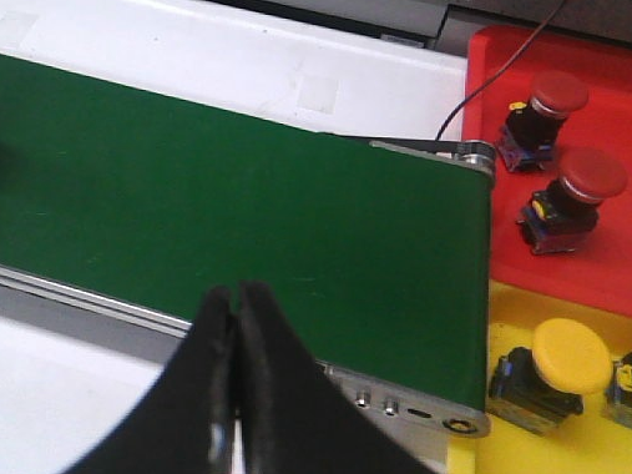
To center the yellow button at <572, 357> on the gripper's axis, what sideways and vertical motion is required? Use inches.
Right 6.4 inches and down 4.8 inches.
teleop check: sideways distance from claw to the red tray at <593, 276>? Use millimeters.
Right 237 millimeters.
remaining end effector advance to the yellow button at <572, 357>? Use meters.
Approximately 0.153 meters.
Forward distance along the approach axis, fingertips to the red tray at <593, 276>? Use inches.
Approximately 10.4 inches.
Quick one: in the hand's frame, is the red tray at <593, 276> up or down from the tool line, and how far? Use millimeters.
Down 143 millimeters.
